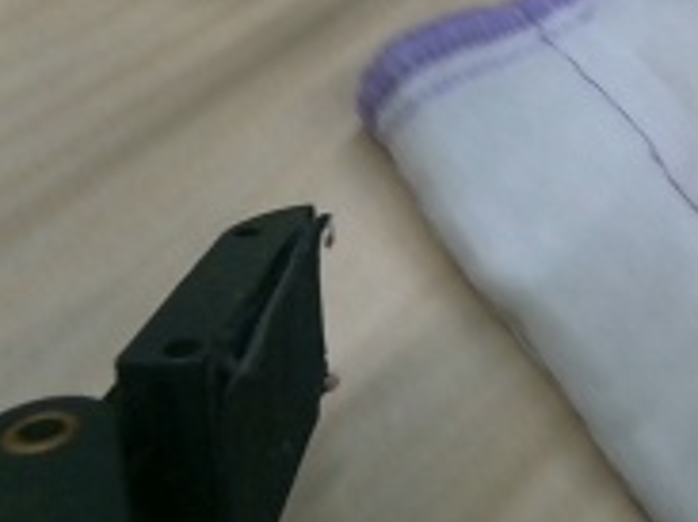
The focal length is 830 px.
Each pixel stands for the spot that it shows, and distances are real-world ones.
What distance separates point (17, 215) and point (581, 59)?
0.102 m

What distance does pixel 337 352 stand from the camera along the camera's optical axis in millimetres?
133

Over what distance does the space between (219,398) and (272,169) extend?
80mm

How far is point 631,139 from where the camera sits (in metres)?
0.147

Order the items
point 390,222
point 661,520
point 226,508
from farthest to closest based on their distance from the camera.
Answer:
1. point 390,222
2. point 661,520
3. point 226,508

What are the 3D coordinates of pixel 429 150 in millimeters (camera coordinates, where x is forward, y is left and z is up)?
(144, -14, 19)

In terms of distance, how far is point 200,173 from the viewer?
0.146 metres

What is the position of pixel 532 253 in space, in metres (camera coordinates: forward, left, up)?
(0.140, -0.032, 0.001)

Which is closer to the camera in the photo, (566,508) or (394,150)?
(566,508)

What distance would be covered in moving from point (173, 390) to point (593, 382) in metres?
0.081

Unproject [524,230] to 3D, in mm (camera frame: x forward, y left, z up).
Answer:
(141, -31, 5)

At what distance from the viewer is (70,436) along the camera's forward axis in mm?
69

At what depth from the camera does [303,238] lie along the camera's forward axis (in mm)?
93

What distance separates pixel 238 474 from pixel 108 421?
1.2 centimetres

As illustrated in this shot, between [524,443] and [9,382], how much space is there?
0.076 metres

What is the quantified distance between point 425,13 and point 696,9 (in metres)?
0.056

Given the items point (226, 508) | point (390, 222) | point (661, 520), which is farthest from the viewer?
point (390, 222)

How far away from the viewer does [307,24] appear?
0.161m

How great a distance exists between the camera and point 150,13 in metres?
0.161

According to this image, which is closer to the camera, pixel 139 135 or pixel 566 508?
pixel 566 508

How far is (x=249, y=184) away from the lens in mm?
146

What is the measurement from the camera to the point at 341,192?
146 mm
